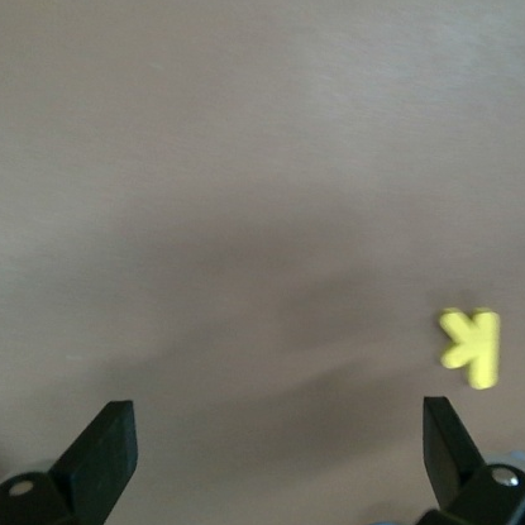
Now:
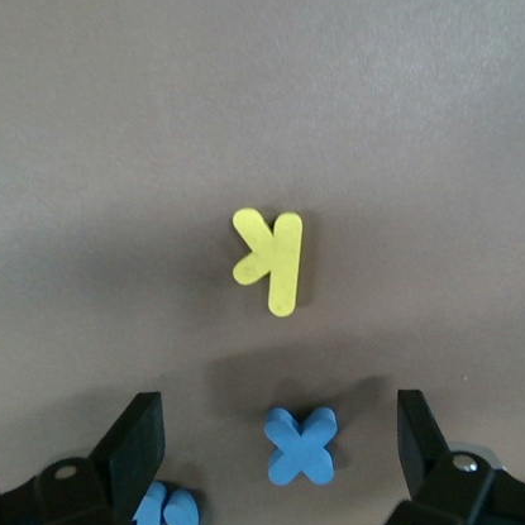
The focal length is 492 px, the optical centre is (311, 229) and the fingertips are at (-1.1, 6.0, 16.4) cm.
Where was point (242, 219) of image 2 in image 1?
[447, 320]
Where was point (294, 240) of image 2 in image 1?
[492, 331]
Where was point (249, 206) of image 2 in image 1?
[452, 306]
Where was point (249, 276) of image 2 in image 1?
[454, 362]
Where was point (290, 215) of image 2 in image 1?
[489, 310]
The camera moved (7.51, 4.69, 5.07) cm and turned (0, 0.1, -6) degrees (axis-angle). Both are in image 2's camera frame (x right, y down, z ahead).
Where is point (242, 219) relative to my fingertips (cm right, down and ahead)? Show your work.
In image 1: (447, 320)
Lens distortion: small
With the camera's turn undone = (447, 320) rotated by (0, -0.1, 6) degrees = (436, 334)
Disparity in x = 436 − 242 = 194 px
Pixels from centre = 436 − 311 = 125 px
Depth = (focal length × move right − pixels from centre × move ahead) ÷ disparity = (492 × 7.51 − 125 × 5.07) ÷ 194 = (3694.92 − 633.75) ÷ 194 = 3061.17 ÷ 194 = 15.8 cm
Right of the camera = (x − centre x) × depth ÷ focal length = (242 − 311) × 15.8 ÷ 492 = -2.2 cm
Down from the camera = (y − centre y) × depth ÷ focal length = (219 − 229) × 15.8 ÷ 492 = -0.3 cm
Offset = (right, down, depth) − fingertips = (-2.2, -0.3, 15.8) − (-1.1, 6.0, 16.4) = (-1.1, -6.3, -0.6) cm
Between the fingers? no
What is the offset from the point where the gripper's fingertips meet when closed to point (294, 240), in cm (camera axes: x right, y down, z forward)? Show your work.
In image 1: (492, 331)
Lens distortion: small
With the camera's turn undone = (492, 331) rotated by (0, -0.1, 6) degrees = (479, 349)
Disparity in x = 479 − 294 = 185 px
Pixels from centre = 479 − 311 = 168 px
Depth = (focal length × move right − pixels from centre × move ahead) ÷ disparity = (492 × 7.51 − 168 × 5.07) ÷ 185 = (3694.92 − 851.76) ÷ 185 = 2843.16 ÷ 185 = 15.4 cm
Right of the camera = (x − centre x) × depth ÷ focal length = (294 − 311) × 15.4 ÷ 492 = -0.5 cm
Down from the camera = (y − centre y) × depth ÷ focal length = (240 − 229) × 15.4 ÷ 492 = 0.3 cm
Offset = (right, down, depth) − fingertips = (-0.5, 0.3, 15.4) − (-1.1, 6.0, 16.4) = (0.6, -5.7, -1.0) cm
Between the fingers? no
